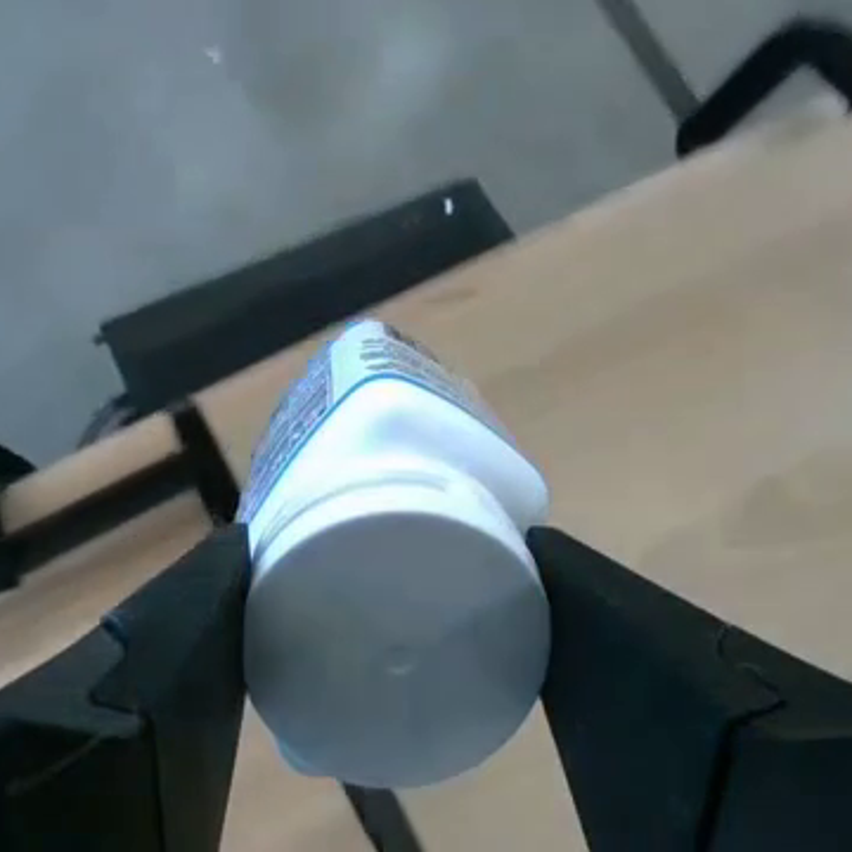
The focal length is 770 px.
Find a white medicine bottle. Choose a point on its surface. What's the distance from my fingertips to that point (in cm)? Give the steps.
Where the fingertips would meet: pixel (402, 566), depth ≈ 11.0 cm
White medicine bottle: pixel (384, 545), depth ≈ 8.7 cm
Forward = object depth − fingertip depth = 8.7 − 11.0 = -2.3 cm
Right of the fingertips ≈ -0.4 cm
Down from the fingertips ≈ -0.6 cm
Straight-line distance = √(forward² + right² + down²) = √((-2.3)² + (-0.4)² + (-0.6)²) = 2.4 cm
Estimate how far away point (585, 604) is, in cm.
8.5
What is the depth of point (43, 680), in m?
0.063
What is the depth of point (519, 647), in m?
0.091
